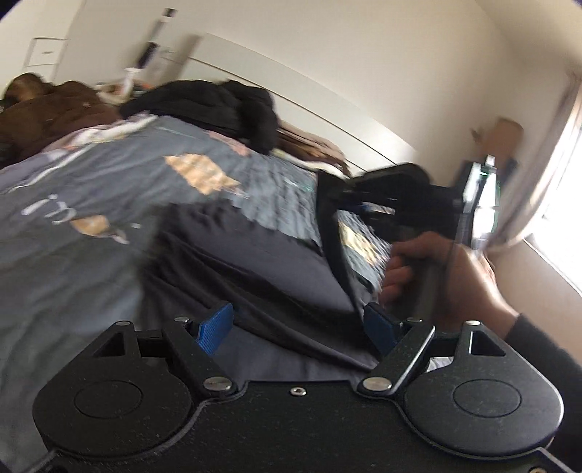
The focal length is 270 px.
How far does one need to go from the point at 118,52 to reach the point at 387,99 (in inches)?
74.53

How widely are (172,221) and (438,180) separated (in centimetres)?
213.1

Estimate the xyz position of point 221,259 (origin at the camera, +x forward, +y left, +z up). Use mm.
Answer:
(425, 122, -32)

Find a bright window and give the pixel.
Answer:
(560, 218)

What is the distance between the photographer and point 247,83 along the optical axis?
1.405m

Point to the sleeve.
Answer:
[335, 255]

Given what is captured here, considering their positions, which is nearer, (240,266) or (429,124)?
(240,266)

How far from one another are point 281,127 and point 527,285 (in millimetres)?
1796

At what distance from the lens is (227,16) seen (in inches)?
48.21

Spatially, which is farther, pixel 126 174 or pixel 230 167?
pixel 230 167

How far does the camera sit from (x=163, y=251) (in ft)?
1.181

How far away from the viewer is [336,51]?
1437 millimetres

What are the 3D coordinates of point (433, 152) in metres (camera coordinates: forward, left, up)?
(1.878, -1.067, 0.691)

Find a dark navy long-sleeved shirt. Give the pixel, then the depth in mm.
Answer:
[255, 266], 469 mm

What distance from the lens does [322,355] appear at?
0.356 metres

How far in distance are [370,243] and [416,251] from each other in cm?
77.4

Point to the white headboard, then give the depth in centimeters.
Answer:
[327,120], 160.4 centimeters

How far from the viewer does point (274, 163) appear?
1.178 meters

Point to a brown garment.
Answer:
(55, 109)

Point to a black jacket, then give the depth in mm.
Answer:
(226, 106), 1162 mm

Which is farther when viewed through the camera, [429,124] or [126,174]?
[429,124]

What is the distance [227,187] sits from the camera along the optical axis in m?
0.706

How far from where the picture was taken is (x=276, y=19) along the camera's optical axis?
128.2 centimetres
